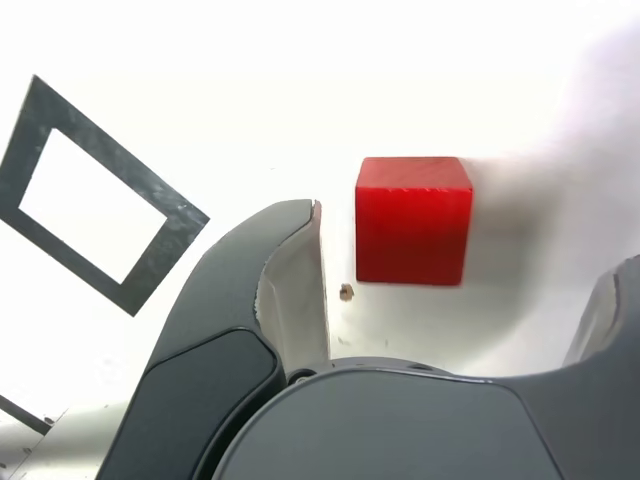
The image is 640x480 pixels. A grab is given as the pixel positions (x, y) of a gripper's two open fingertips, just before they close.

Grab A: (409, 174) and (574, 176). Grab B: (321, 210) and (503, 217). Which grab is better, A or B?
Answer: B

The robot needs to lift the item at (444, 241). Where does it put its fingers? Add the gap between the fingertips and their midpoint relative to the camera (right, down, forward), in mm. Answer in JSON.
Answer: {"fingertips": [[337, 206], [485, 212]], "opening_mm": 61, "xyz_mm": [39, -13, 165]}

